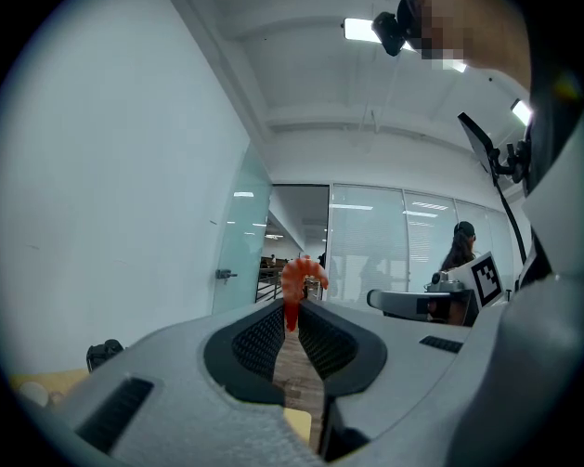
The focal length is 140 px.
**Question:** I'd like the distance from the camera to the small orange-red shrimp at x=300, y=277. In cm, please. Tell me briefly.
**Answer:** Close to 11 centimetres.

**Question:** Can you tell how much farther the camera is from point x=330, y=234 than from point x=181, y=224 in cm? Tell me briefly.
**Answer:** Depth difference is 103 centimetres.

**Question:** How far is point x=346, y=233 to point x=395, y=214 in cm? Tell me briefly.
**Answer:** Estimated: 79 centimetres.

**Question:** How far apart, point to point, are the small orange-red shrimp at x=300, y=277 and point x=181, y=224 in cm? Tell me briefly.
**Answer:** Estimated: 97 centimetres.

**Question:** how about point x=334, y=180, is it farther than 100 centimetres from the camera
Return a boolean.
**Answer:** true

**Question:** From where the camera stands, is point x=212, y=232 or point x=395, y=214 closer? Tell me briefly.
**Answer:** Looks like point x=212, y=232.

